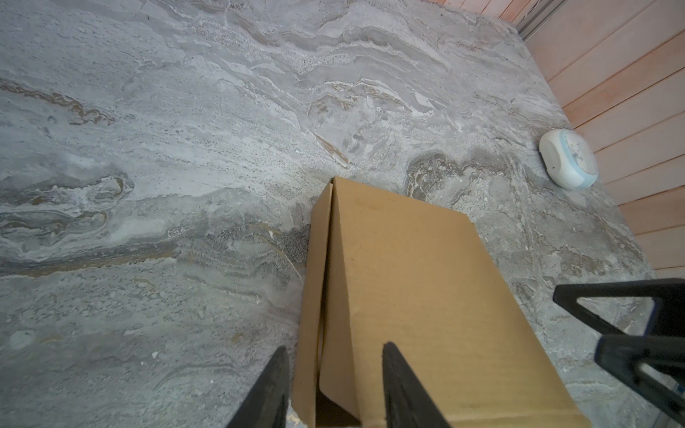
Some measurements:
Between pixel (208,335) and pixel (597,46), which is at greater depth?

pixel (597,46)

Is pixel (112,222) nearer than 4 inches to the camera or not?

no

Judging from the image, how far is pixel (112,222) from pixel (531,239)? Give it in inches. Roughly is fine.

19 inches

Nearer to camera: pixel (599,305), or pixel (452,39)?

pixel (599,305)

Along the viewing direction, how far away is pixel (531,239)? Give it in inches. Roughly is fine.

14 inches

